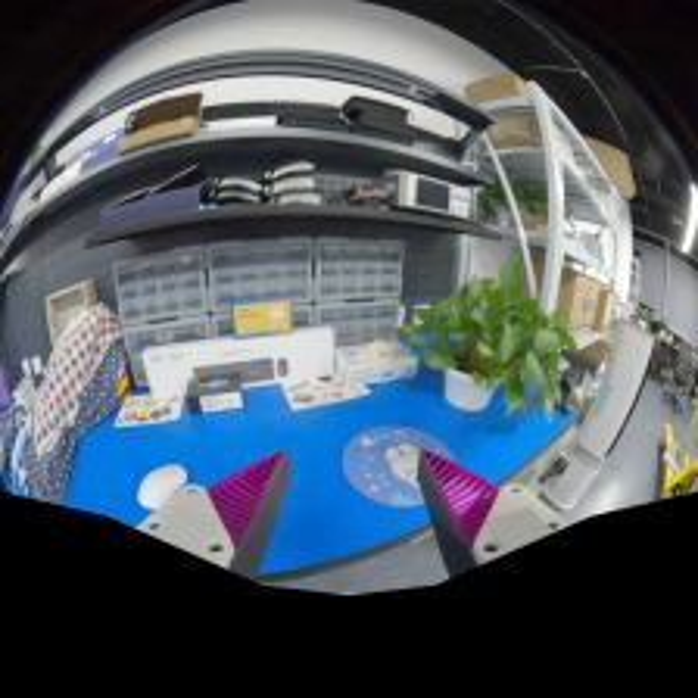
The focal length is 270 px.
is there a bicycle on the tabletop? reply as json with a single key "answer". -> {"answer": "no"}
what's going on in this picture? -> a gripper with purple ribbed fingers is held over a blue tabletop with boxes, a potted plant and clear storage drawers, with shelves on the wall behind.
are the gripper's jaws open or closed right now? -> open
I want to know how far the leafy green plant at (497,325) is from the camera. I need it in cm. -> Around 48.9 centimeters.
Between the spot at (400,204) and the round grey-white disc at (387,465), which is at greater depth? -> The spot at (400,204) is the farther one.
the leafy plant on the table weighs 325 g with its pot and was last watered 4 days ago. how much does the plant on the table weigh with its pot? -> it weighs 325 g with its pot.
